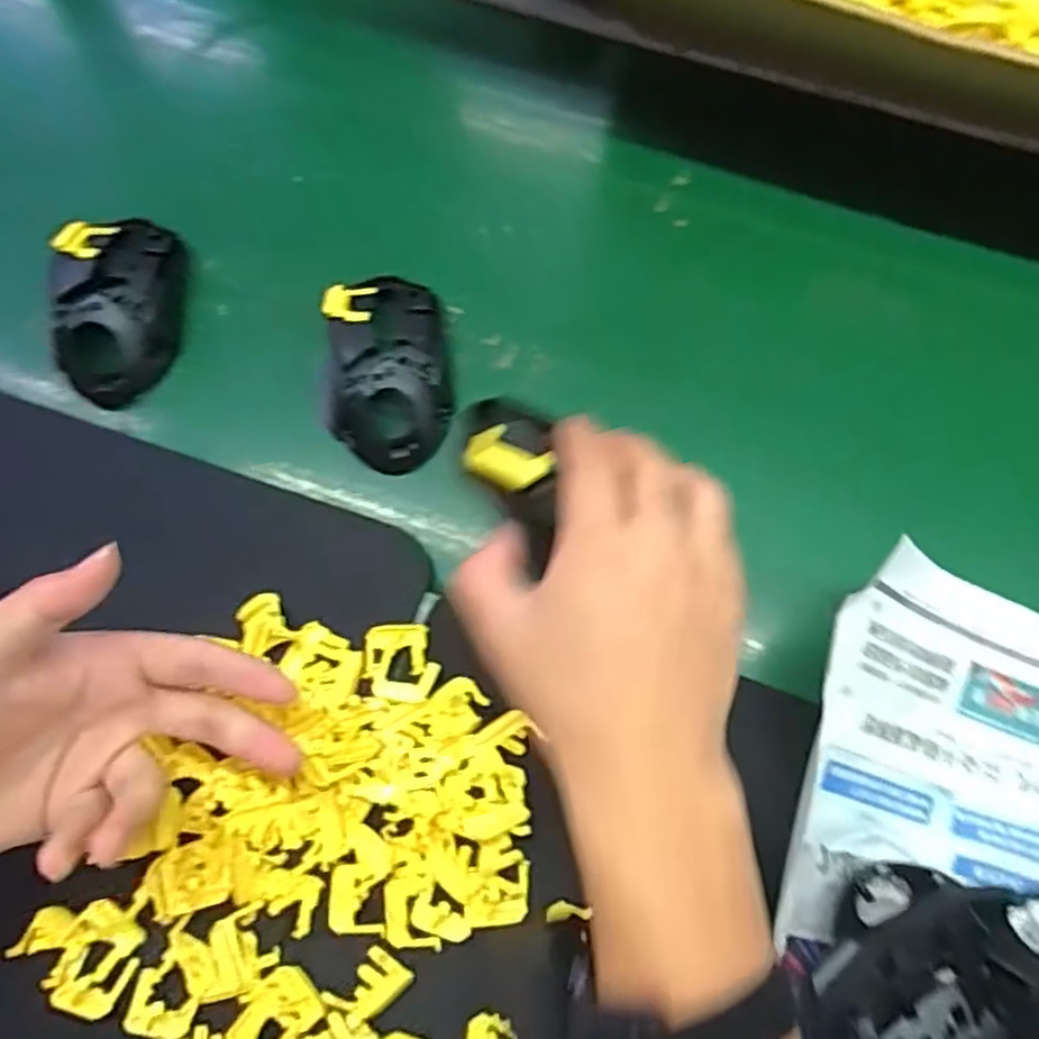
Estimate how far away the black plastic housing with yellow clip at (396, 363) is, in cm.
42.9
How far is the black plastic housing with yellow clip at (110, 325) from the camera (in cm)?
44.0
